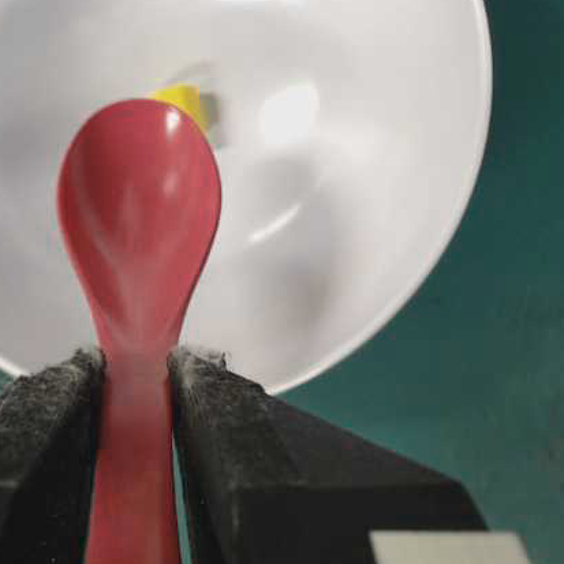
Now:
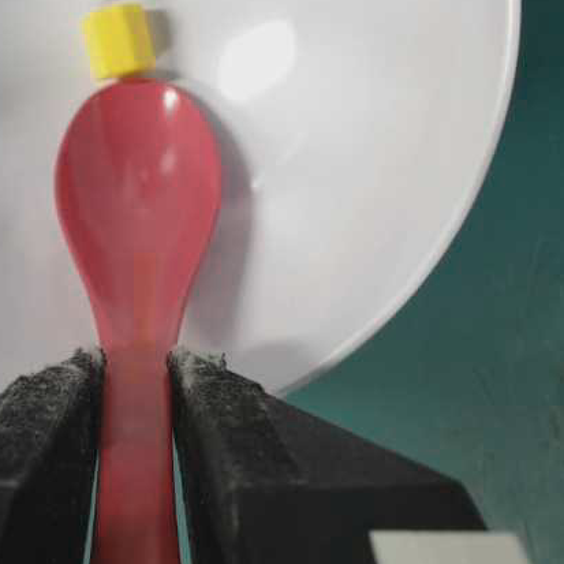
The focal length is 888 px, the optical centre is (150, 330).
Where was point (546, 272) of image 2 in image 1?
[538, 315]
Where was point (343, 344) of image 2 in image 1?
[357, 335]
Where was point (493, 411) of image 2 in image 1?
[494, 437]
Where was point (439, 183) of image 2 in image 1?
[437, 212]
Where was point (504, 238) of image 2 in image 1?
[502, 285]
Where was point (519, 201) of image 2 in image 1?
[514, 254]
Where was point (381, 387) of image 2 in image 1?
[396, 412]
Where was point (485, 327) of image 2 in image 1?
[486, 361]
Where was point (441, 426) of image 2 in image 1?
[448, 449]
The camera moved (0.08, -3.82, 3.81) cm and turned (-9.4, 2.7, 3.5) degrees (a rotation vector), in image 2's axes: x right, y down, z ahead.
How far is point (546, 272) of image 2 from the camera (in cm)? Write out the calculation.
Match in image 1: (538, 315)
Lens distortion: small
Without the rotation = (538, 315) rotated by (9.4, -2.7, -3.5) degrees = (490, 147)
Parallax in y = 147 − 272 = -125 px
Pixels from centre = 147 − 330 = -183 px
Depth = (focal length × move down − pixels from centre × move ahead) ÷ parallax = (888 × (-3.82) − (-183) × 3.81) ÷ (-125) = (-3392.16 − (-697.23)) ÷ (-125) = -2694.93 ÷ (-125) = 21.6 cm
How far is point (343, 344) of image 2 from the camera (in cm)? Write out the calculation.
Match in image 1: (357, 335)
Lens distortion: small
Without the rotation = (357, 335) rotated by (9.4, -2.7, -3.5) degrees = (311, 177)
Parallax in y = 177 − 344 = -167 px
Pixels from centre = 177 − 330 = -153 px
Depth = (focal length × move down − pixels from centre × move ahead) ÷ parallax = (888 × (-3.82) − (-153) × 3.81) ÷ (-167) = (-3392.16 − (-582.93)) ÷ (-167) = -2809.23 ÷ (-167) = 16.8 cm
